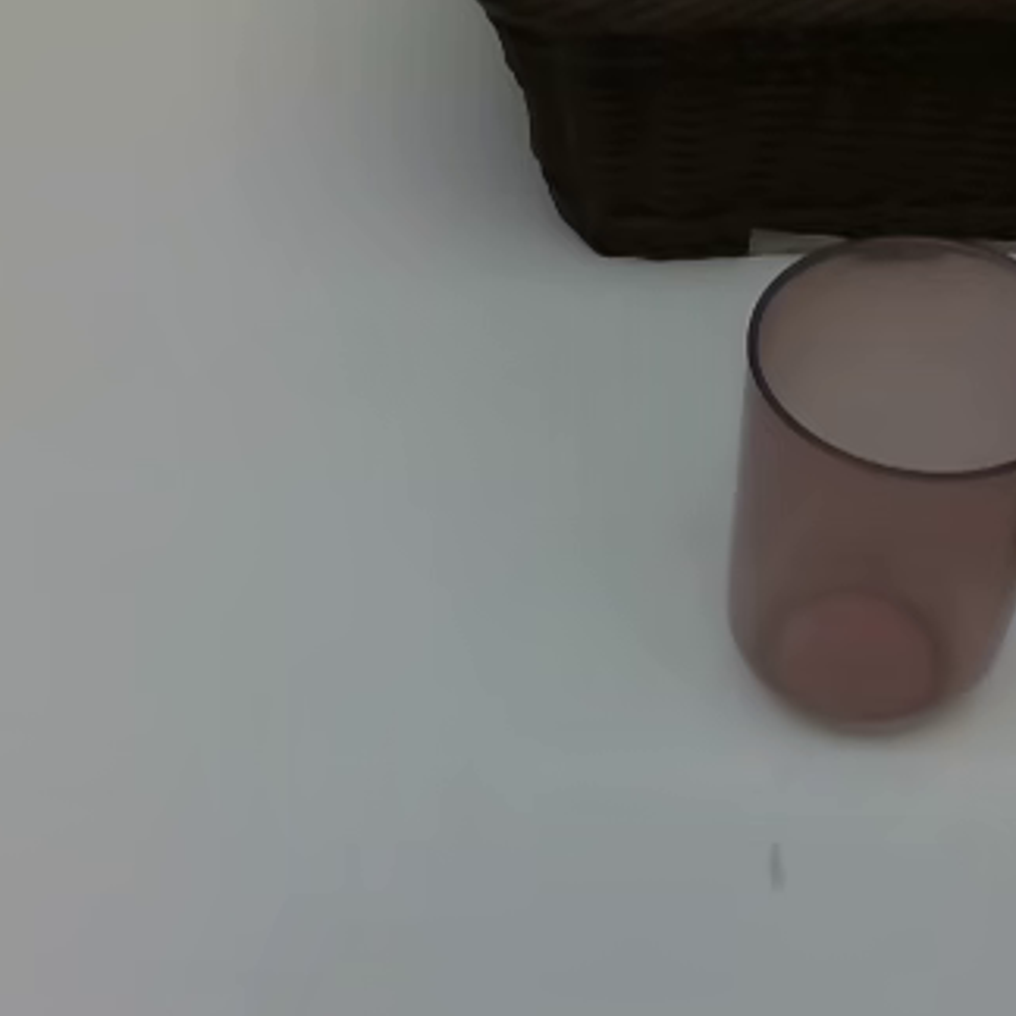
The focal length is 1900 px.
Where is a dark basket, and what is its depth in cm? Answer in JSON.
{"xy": [973, 114], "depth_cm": 48.5}
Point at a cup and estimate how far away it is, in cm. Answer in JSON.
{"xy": [901, 478], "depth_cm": 35.5}
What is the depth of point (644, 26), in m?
0.448
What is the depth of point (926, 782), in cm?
43.1
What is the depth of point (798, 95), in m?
0.476
